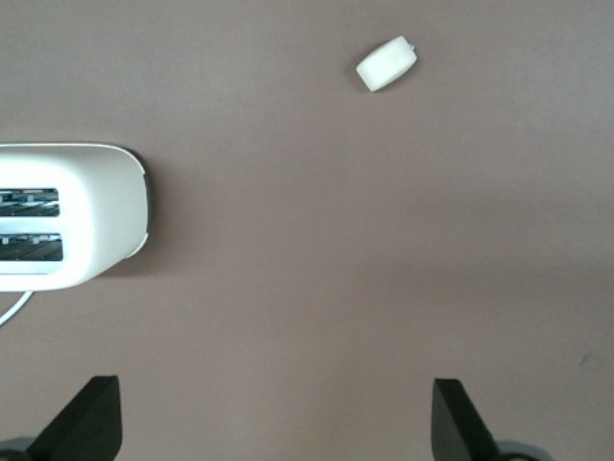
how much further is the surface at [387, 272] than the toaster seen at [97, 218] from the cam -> My estimate is 0.150 m.
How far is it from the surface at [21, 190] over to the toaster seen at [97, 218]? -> approx 0.079 m
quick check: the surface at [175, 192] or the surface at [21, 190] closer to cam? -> The surface at [21, 190] is in front.
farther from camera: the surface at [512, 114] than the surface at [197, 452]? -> nope
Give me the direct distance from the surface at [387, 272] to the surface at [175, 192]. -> It's about 0.272 m.
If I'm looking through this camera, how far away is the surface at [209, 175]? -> 0.626 m.
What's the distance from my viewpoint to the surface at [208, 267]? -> About 0.648 m from the camera.
